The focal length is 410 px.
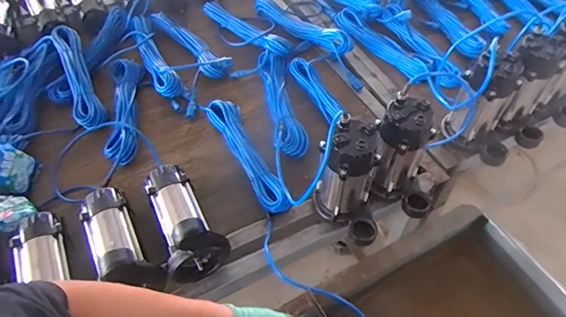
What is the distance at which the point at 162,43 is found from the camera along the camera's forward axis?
1.22 metres

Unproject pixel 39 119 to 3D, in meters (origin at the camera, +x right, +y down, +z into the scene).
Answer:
(-0.612, -0.099, 1.023)

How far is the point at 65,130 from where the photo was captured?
1002 millimetres

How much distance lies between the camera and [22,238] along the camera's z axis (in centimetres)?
72.9

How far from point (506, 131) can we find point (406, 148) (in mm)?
418

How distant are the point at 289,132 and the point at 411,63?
1.408 ft

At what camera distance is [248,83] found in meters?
1.11

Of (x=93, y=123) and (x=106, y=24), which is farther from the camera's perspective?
(x=106, y=24)

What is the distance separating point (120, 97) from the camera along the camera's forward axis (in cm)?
105.5

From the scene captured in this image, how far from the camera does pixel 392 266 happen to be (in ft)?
2.61

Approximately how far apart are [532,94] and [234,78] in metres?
0.74

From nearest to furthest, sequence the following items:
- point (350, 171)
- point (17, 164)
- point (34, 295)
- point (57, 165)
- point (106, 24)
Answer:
1. point (34, 295)
2. point (350, 171)
3. point (17, 164)
4. point (57, 165)
5. point (106, 24)

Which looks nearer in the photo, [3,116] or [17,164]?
[17,164]

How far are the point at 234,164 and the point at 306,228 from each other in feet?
0.76

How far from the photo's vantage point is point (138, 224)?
0.91 metres

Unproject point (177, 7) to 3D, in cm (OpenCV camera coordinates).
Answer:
(-32.7, -47.1, 127.0)

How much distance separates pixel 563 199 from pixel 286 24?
1429 millimetres

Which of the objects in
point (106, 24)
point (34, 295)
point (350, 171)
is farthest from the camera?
point (106, 24)

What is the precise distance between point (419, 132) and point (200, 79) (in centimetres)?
63.0

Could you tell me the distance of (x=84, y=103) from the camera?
1.04m

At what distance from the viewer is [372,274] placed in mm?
784

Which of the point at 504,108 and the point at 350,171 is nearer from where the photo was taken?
the point at 350,171

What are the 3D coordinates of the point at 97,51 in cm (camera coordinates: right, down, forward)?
(-51.3, -29.6, 112.4)
